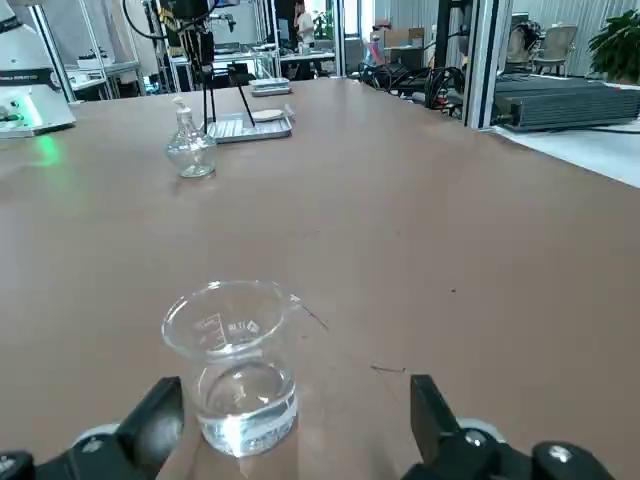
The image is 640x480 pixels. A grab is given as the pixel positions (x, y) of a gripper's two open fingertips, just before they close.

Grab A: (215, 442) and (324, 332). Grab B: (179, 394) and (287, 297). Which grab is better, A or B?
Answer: B

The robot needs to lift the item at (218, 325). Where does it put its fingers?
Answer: [[161, 379], [286, 297]]

